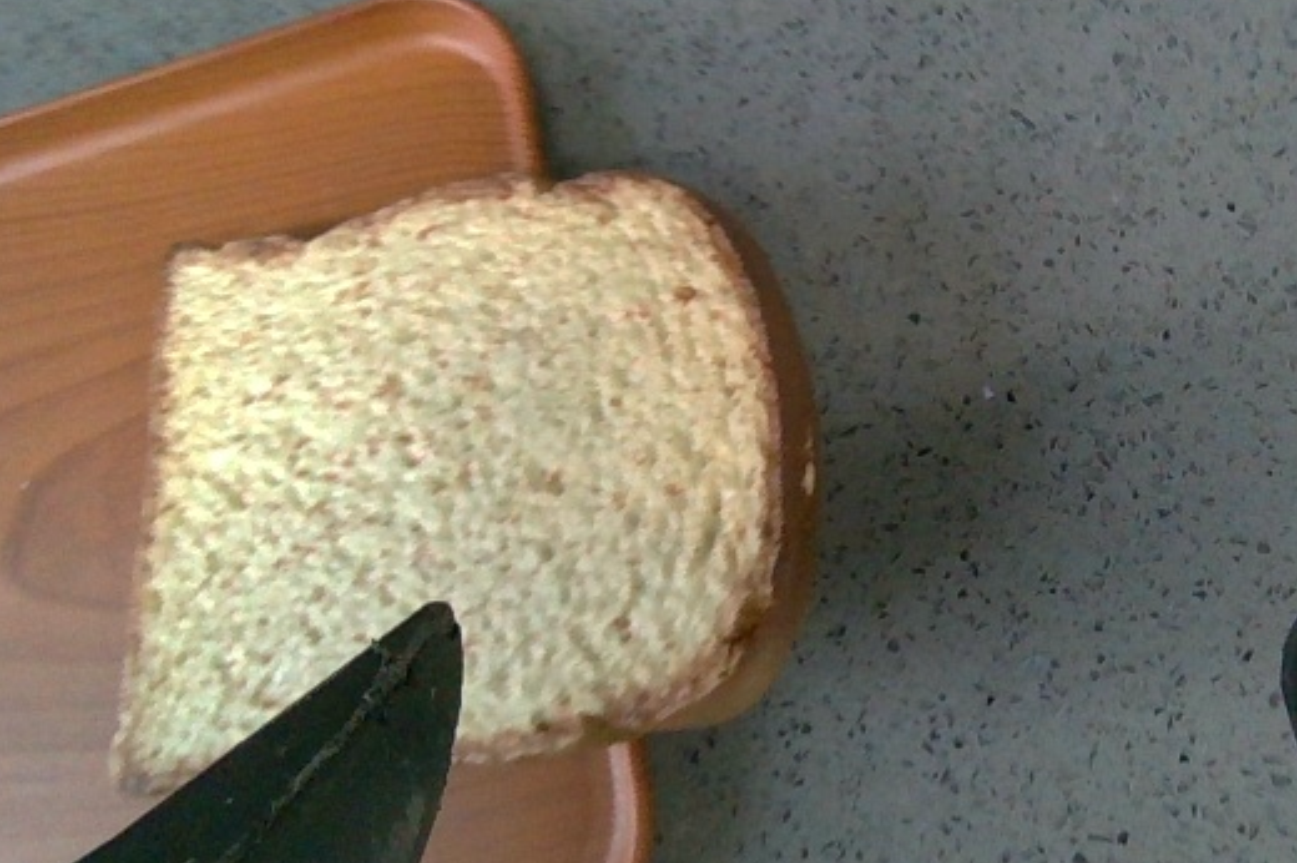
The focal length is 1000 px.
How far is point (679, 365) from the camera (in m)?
0.172
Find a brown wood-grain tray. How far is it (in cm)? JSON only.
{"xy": [295, 128], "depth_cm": 24.1}
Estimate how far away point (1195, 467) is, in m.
0.192
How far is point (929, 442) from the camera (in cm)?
20.1
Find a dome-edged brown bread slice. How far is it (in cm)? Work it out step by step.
Position in the image: (517, 400)
Opposite edges: (427, 193), (479, 759)
Apparent span = √((479 - 427)² + (759 - 193)²) = 568 px
True span ≈ 10.9 cm
Distance = focal length · true span / apparent span = 1000 · 10.9 / 568 = 19.2 cm
